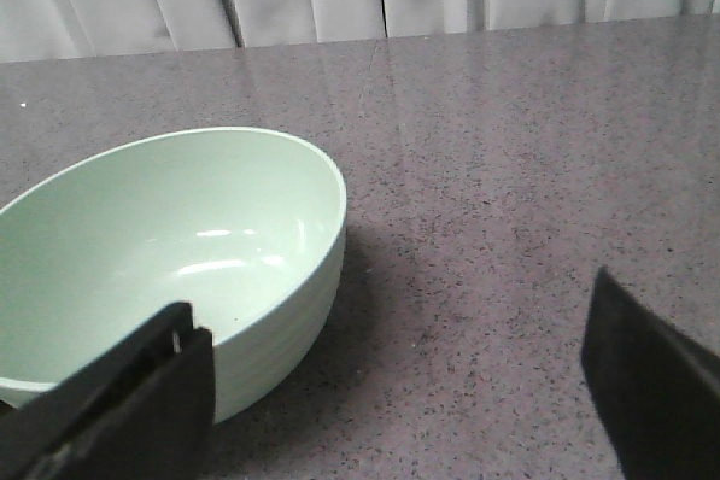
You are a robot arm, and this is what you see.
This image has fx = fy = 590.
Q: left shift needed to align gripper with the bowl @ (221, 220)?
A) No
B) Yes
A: B) Yes
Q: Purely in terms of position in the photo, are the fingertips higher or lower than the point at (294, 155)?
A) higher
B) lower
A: B) lower
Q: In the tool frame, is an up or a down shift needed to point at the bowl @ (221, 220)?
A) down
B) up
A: A) down
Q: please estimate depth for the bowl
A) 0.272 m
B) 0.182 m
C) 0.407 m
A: C) 0.407 m
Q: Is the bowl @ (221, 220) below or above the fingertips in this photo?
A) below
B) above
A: B) above
